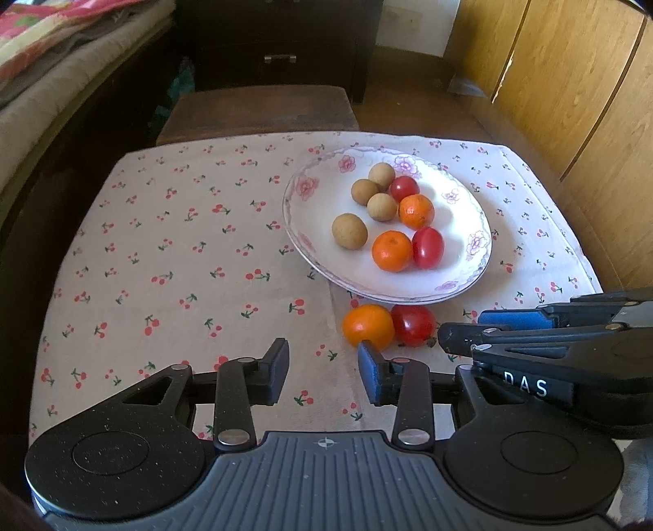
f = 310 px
Q: Distance of the white flowered plate at (310,221) from the lens?
A: 4.6 inches
B: 6.8 inches
C: 15.1 inches
D: 10.2 inches
A: D: 10.2 inches
Q: Give me the depth of the loose tomato at (413,325).
A: 13.2 inches
B: 7.9 inches
A: B: 7.9 inches
Q: For this image, determine the depth of the spot at pixel (300,282).
A: 9.4 inches
B: 2.0 inches
C: 20.5 inches
D: 4.3 inches
A: A: 9.4 inches
Q: Between the spot at pixel (147,477) and the wooden stool at (257,110), which is further from where the shot was taken?
A: the spot at pixel (147,477)
B: the wooden stool at (257,110)
A: B: the wooden stool at (257,110)
Q: Tell me the distance from the viewpoint to the cherry-print cloth at (172,245).
A: 9.7 inches
B: 4.5 inches
A: A: 9.7 inches
Q: is the dark cabinet at (282,45) closer than 60 inches to the camera
A: Yes
B: No
A: A: Yes
Q: What is the true 3D distance from the wooden stool at (257,110) to the spot at pixel (420,134)?
A: 15.0 inches
B: 25.1 inches
C: 8.9 inches
A: B: 25.1 inches
Q: What distance is the spot at pixel (235,218) from the camera at?
A: 43.1 inches
B: 10.7 inches
C: 21.5 inches
A: B: 10.7 inches
